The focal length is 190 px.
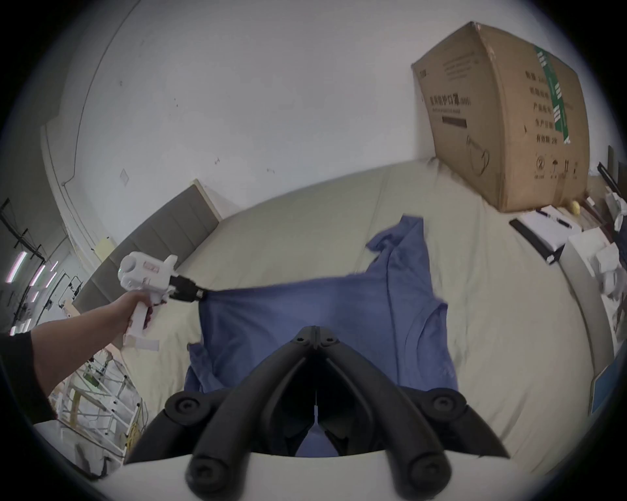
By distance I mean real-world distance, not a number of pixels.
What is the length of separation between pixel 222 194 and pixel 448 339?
4.685 ft

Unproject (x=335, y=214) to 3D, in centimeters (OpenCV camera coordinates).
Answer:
(7.5, -12.5, 62.6)

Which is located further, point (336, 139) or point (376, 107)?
point (336, 139)

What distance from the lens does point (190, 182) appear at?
1187 millimetres

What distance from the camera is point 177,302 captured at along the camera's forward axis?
604 millimetres

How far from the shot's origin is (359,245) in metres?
0.450

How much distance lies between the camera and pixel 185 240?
1.015 meters

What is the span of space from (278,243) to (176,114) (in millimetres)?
1256

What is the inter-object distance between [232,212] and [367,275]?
123.5 cm

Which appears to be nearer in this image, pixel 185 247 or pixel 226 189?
pixel 185 247

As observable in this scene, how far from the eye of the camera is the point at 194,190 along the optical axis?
3.697 feet

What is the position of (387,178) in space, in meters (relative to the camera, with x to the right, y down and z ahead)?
(0.315, -0.307, 0.710)

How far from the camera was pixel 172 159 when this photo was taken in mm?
1063

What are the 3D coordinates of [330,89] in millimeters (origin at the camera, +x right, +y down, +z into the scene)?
(83, -780, 674)

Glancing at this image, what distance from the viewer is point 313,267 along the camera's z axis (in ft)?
1.492

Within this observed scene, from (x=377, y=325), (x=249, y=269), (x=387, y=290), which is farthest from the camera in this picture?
(x=249, y=269)

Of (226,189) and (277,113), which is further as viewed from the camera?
(226,189)

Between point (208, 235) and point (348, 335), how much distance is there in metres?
1.242

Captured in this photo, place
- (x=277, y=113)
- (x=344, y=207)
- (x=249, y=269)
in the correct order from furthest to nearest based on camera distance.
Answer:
(x=277, y=113) → (x=344, y=207) → (x=249, y=269)

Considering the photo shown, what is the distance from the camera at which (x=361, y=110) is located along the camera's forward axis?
717mm

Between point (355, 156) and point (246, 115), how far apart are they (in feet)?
2.146

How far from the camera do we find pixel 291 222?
712 mm

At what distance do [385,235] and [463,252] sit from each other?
0.599ft
